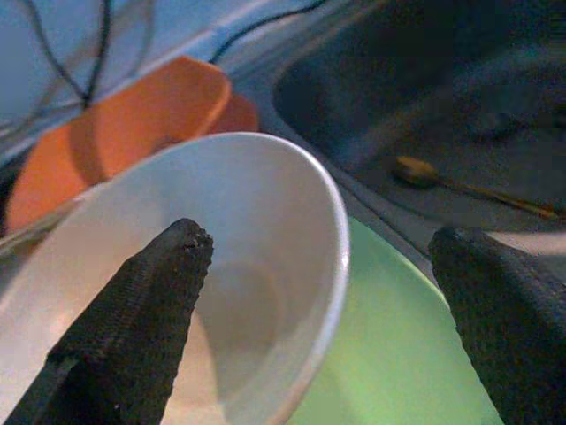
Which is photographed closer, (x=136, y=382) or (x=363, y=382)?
(x=136, y=382)

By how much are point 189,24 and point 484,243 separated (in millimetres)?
443

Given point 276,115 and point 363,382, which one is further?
point 276,115

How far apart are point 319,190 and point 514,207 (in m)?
0.37

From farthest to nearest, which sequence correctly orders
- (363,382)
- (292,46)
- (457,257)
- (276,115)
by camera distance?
(292,46) > (276,115) > (363,382) > (457,257)

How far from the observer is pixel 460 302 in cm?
8.6

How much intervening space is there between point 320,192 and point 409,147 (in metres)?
0.41

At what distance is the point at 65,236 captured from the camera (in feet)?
0.59

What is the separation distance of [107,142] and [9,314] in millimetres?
222

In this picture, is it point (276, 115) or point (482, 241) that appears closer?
point (482, 241)

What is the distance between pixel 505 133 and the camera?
47.6 centimetres

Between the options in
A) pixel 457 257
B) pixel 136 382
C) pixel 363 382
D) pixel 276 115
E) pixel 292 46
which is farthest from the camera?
pixel 292 46

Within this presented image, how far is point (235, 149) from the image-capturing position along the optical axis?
0.546 ft

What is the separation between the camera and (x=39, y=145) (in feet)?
1.10

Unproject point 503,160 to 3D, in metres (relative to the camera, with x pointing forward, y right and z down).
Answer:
(0.453, 0.275, -0.068)

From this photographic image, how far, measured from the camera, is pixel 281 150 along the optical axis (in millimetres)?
149

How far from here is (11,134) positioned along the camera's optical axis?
39.5 centimetres

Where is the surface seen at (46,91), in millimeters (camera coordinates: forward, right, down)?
(385, -262, -133)

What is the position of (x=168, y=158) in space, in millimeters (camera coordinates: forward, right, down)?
(181, -60, -28)

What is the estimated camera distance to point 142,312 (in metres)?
0.07

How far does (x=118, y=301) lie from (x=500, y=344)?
7.4 cm

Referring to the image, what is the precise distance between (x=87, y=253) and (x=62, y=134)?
0.22 metres

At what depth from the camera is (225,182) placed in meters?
0.18
